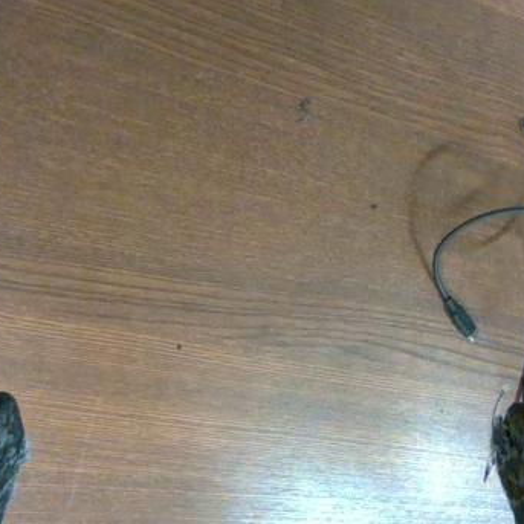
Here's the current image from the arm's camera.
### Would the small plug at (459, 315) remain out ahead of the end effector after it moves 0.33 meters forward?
No

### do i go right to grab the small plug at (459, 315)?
Yes

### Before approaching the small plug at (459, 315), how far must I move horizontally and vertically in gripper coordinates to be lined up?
0.144 meters right; 0.141 meters down

